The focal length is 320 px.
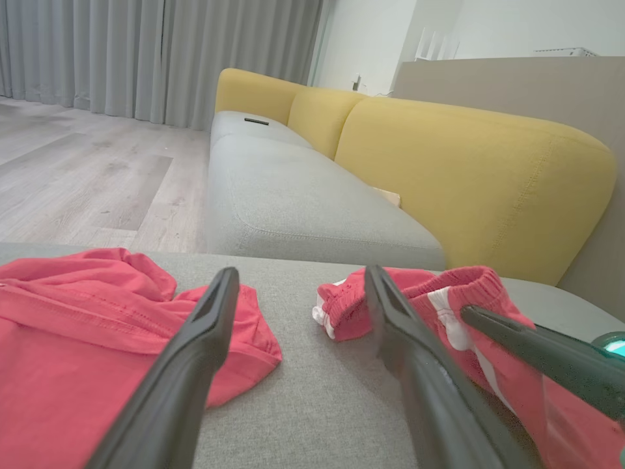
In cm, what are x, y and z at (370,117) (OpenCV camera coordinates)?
(25.2, -51.4, 143.2)

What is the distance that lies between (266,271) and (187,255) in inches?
4.44

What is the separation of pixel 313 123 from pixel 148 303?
79.79 inches

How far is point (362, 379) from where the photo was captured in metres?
0.28

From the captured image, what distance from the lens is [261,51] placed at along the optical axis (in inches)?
130.83

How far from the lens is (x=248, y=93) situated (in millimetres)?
2659

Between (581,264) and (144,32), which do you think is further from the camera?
(144,32)

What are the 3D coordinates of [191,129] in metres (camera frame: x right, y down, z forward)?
(-1.297, -1.118, 3.382)

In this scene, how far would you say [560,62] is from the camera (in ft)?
3.18

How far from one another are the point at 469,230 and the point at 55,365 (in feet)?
2.80

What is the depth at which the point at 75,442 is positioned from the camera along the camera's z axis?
0.16 metres

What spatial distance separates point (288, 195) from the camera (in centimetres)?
78.8

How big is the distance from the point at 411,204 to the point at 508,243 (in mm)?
341

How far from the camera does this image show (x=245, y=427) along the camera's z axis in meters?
0.21

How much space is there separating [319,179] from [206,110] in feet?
9.60

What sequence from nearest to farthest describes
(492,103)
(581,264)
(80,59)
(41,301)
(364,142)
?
(41,301) < (581,264) < (492,103) < (364,142) < (80,59)

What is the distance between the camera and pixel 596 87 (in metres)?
0.86

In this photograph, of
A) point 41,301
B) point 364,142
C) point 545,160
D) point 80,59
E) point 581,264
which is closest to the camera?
point 41,301

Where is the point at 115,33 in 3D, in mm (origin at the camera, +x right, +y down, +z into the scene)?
(-1827, -1873, 2879)

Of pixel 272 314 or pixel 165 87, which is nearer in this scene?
pixel 272 314

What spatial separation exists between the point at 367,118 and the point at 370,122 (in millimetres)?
46

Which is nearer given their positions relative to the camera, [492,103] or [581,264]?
[581,264]

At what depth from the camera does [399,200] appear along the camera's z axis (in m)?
1.11
